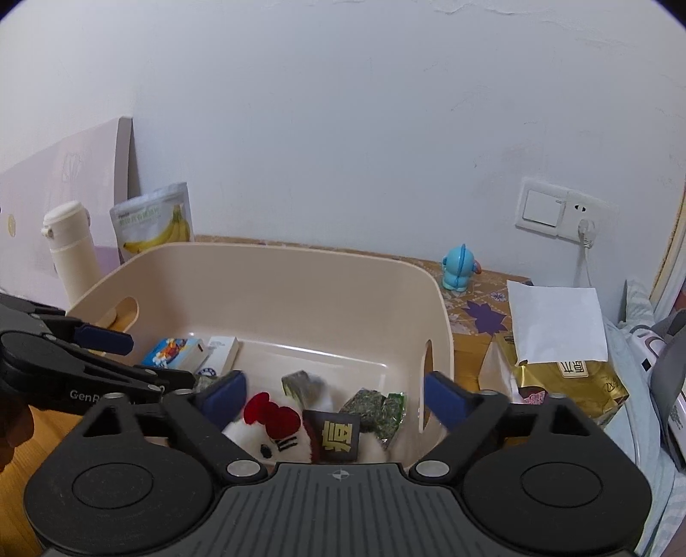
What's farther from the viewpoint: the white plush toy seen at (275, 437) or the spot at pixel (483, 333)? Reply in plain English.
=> In this photo, of the white plush toy seen at (275, 437) and the spot at pixel (483, 333), the more distant one is the spot at pixel (483, 333).
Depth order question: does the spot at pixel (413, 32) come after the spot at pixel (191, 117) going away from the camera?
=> No
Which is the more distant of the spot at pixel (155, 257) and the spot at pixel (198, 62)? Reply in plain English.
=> Between the spot at pixel (155, 257) and the spot at pixel (198, 62), the object deeper in the scene is the spot at pixel (198, 62).
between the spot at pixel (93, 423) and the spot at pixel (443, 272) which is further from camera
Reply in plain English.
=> Given the spot at pixel (93, 423) and the spot at pixel (443, 272), the farther one from the lens is the spot at pixel (443, 272).
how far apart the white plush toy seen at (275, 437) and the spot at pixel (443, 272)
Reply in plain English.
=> Between the white plush toy seen at (275, 437) and the spot at pixel (443, 272), the distance is 0.379 metres.
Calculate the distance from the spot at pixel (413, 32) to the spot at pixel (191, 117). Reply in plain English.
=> Straight-line distance, the spot at pixel (413, 32) to the spot at pixel (191, 117): 0.419 metres.
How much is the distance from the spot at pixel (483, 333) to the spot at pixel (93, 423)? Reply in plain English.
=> The spot at pixel (93, 423) lies at a distance from the spot at pixel (483, 333) of about 0.393 metres.
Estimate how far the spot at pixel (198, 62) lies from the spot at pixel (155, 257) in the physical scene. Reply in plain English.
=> Between the spot at pixel (155, 257) and the spot at pixel (198, 62), the distance is 0.416 metres.
